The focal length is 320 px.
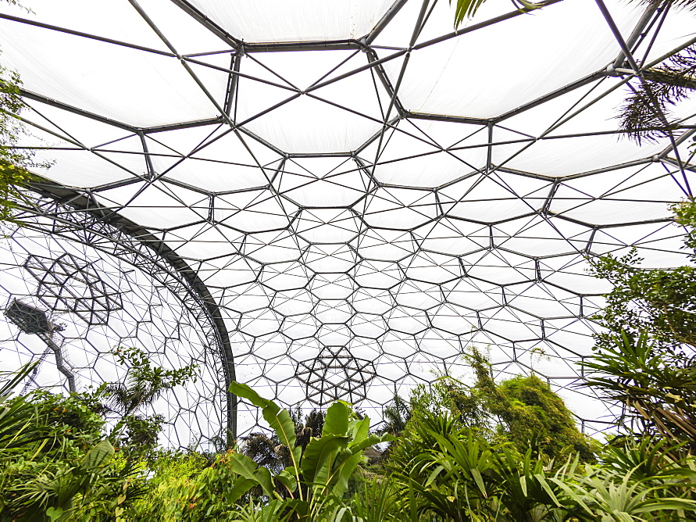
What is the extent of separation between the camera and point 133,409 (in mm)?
11012

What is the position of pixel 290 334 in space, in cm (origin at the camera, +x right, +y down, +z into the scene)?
(-565, 714, 3074)

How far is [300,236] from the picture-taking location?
2010cm

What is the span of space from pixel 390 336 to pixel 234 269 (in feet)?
51.5

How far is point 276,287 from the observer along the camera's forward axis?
83.7ft

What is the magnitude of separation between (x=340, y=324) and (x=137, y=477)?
2364 cm

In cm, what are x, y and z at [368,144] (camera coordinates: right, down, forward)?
(79, -468, 1280)

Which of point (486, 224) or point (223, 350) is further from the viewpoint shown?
point (223, 350)

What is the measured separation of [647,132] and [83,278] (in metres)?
29.1

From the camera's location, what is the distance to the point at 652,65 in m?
7.31

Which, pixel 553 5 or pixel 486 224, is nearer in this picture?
pixel 553 5

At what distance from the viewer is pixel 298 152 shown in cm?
1348

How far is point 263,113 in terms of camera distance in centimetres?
1121

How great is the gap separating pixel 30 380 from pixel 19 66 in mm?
18249

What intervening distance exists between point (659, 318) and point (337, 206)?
45.1 ft

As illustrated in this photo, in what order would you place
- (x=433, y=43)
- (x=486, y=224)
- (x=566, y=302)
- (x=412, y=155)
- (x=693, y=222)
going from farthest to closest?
(x=566, y=302) → (x=486, y=224) → (x=412, y=155) → (x=433, y=43) → (x=693, y=222)

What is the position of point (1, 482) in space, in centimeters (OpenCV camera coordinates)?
(-390, 249, 346)

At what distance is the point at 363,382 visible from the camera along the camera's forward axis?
36361 mm

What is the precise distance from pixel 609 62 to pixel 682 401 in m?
8.92

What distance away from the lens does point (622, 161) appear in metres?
12.3

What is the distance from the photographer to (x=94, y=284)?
22479mm

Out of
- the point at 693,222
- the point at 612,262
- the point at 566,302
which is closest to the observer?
the point at 693,222

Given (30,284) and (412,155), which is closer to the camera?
(412,155)
